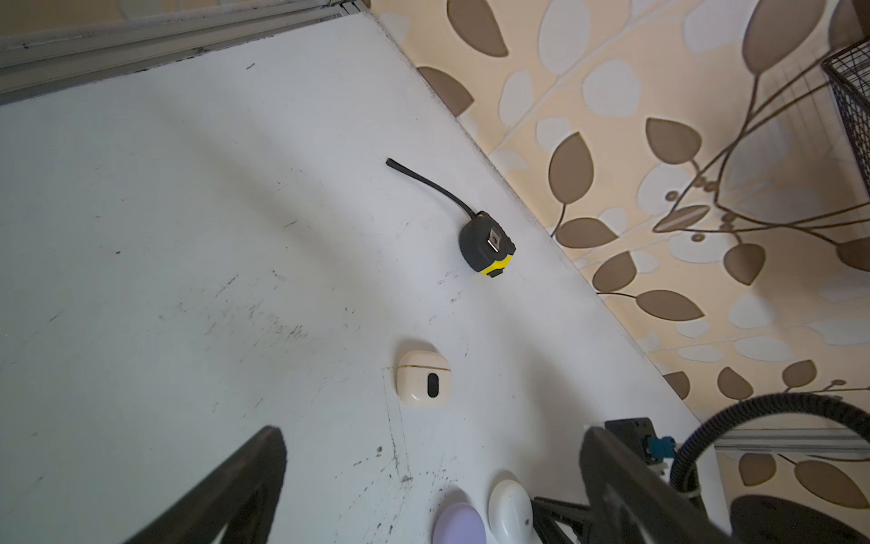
**Question:** Would a 2 cm slot accommodate the cream case widthwise? Write 1 for yes and 0 for no.
**Answer:** 0

**Question:** How far does the camera sit from the cream case?
**Answer:** I'd estimate 26.2 cm.

